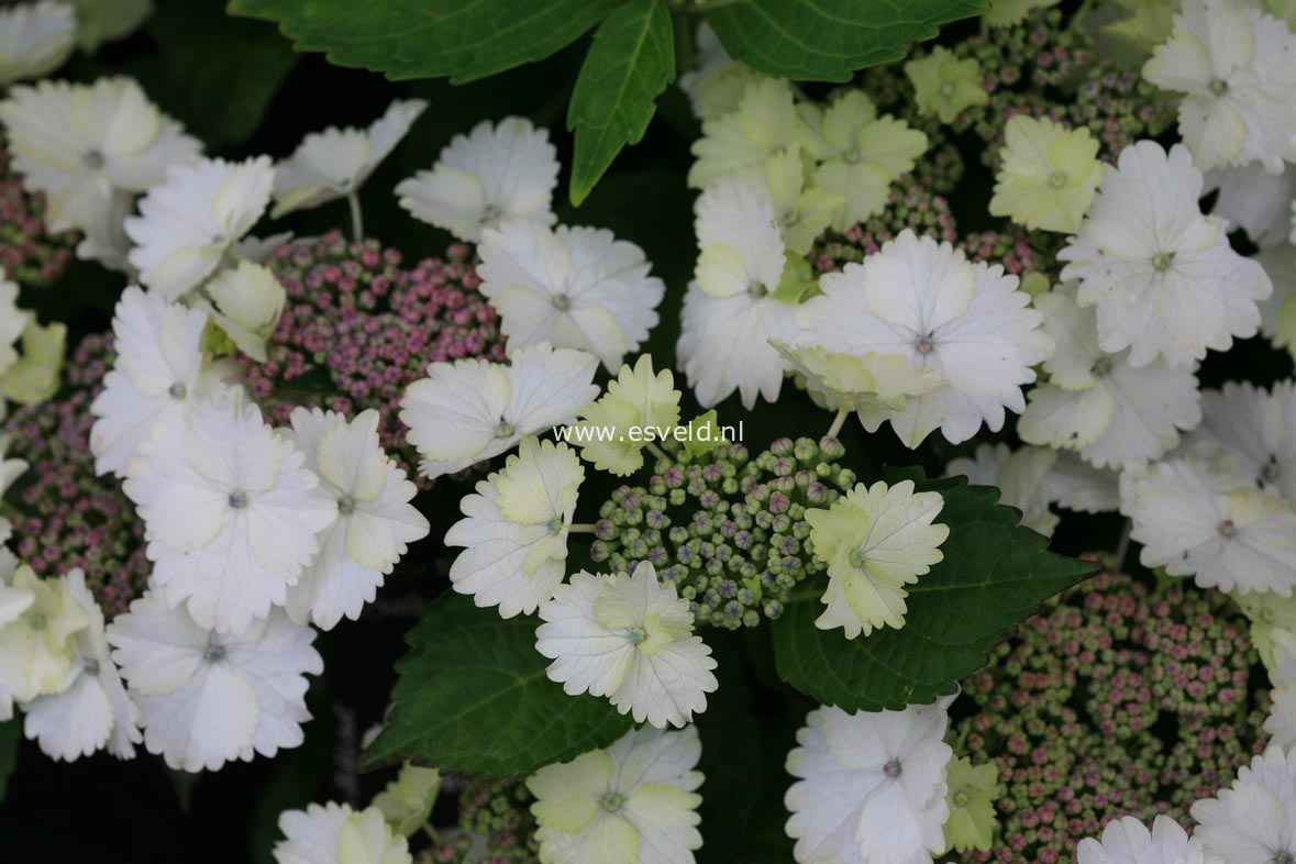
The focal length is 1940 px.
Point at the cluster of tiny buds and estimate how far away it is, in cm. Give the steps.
Position in the image: (726, 523)
Opposite edges: (594, 560), (853, 485)
Size in pixels = √((853 - 594)² + (560 - 485)²) = 270 px
Real size ≈ 4.9 cm
Distance = focal length × real size / size in pixels = 1940 × 4.9 / 270 = 35.2 cm
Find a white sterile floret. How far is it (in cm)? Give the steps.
Position in the image: (932, 333)
Opposite edges: (823, 276), (1028, 383)
Size in pixels = √((1028 - 823)² + (383 - 276)²) = 231 px
Real size ≈ 4.3 cm
Distance = focal length × real size / size in pixels = 1940 × 4.3 / 231 = 36.1 cm
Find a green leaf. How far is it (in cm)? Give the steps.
Position in the image: (934, 616)
Opposite edges: (802, 690), (1047, 540)
Size in pixels = √((1047 - 802)² + (690 - 540)²) = 287 px
Real size ≈ 5.2 cm
Distance = focal length × real size / size in pixels = 1940 × 5.2 / 287 = 35.1 cm
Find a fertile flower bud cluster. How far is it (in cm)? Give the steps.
Position in the image: (367, 329)
Opposite edges: (243, 363), (480, 296)
Size in pixels = √((480 - 243)² + (363 - 296)²) = 246 px
Real size ≈ 4.9 cm
Distance = focal length × real size / size in pixels = 1940 × 4.9 / 246 = 38.6 cm
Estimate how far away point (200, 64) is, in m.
0.483
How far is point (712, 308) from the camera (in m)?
0.382
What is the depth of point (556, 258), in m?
0.384
